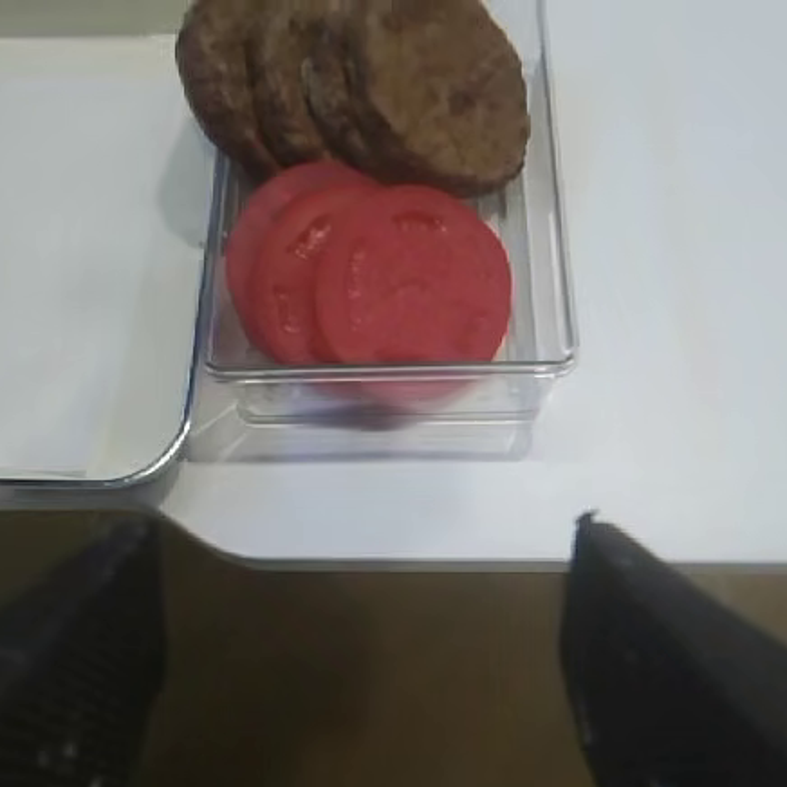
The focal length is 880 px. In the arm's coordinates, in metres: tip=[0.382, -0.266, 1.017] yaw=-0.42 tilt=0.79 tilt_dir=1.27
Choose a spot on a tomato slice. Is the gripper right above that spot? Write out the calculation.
Tomato slice: at (282, 314)
Where the gripper would land: (461, 765)
Offset right in the image ≈ -0.049 m
Offset up in the image ≈ 0.136 m
Image right, in the arm's axes = (cos(yaw), sin(yaw)) = (cos(-0.42), sin(-0.42)) = (0.913, -0.408)
Image up, in the arm's axes = (-sin(yaw), cos(yaw)) = (0.408, 0.913)
Move = offset right · image right + offset up · image up = -0.049 · (0.913, -0.408) + 0.136 · (0.408, 0.913) = (0.011, 0.144) m
Target = tip + move = (0.382, -0.266) + (0.011, 0.144) = (0.393, -0.122) m
Distance to move = √(0.011² + 0.144²) = 0.144 m
Lined up (within 0.02 m)? 0.144 ≥ 0.02, so no
